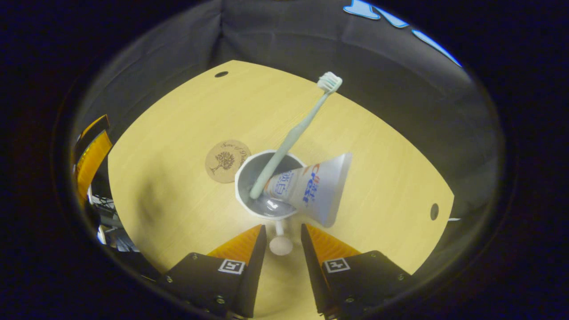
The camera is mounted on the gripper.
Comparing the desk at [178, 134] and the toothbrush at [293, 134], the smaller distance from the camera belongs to the toothbrush.
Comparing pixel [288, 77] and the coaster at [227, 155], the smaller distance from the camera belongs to the coaster at [227, 155].
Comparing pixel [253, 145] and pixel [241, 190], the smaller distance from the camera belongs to pixel [241, 190].
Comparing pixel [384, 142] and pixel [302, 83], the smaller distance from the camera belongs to pixel [384, 142].
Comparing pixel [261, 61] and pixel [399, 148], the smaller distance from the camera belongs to pixel [399, 148].
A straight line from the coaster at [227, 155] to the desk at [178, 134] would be 184 mm long.
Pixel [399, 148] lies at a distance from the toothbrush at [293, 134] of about 339 mm.
